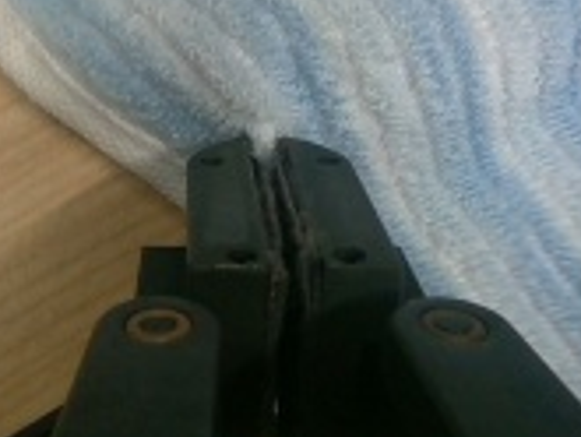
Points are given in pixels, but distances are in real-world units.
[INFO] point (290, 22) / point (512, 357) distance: 6.0 cm
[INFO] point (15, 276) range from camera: 11.0 cm
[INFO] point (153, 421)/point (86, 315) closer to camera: point (153, 421)
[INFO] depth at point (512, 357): 7.2 cm
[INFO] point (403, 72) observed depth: 11.5 cm
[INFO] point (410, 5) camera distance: 12.5 cm
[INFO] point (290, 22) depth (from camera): 11.1 cm
